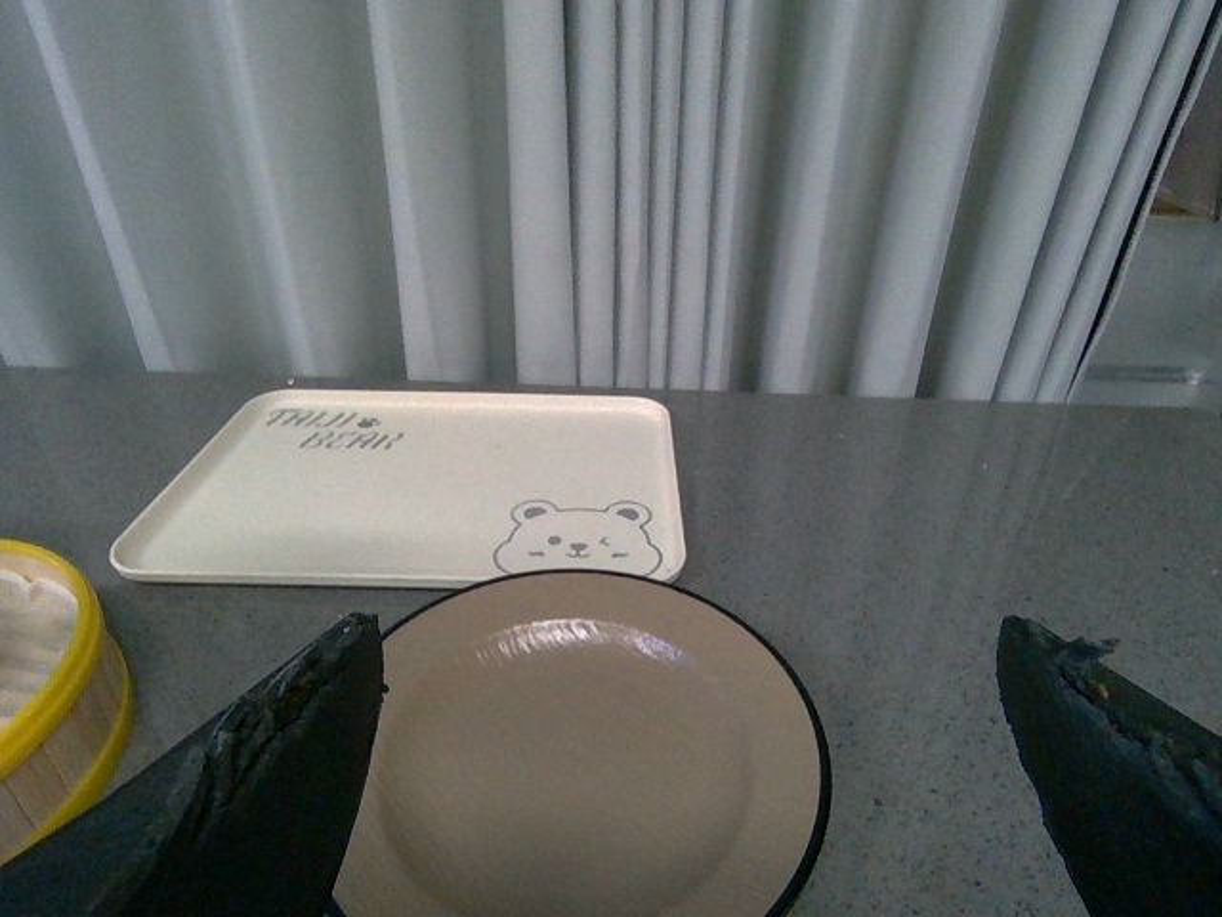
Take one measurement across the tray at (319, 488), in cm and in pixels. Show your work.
Actual size ≈ 37.7 cm
Opposite edges: (168, 485), (675, 494)
Size in pixels = √((675 - 168)² + (494 - 485)²) = 507 px
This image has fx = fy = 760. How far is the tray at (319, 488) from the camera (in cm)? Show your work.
Distance from the camera = focal length × actual size / size in pixels = 760 × 37.7 / 507 = 56.5 cm
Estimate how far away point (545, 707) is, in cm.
37.9
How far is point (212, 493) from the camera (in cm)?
56.6
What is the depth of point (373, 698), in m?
0.095
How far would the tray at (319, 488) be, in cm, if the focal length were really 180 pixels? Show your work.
Distance from the camera = focal length × actual size / size in pixels = 180 × 37.7 / 507 = 13.4 cm
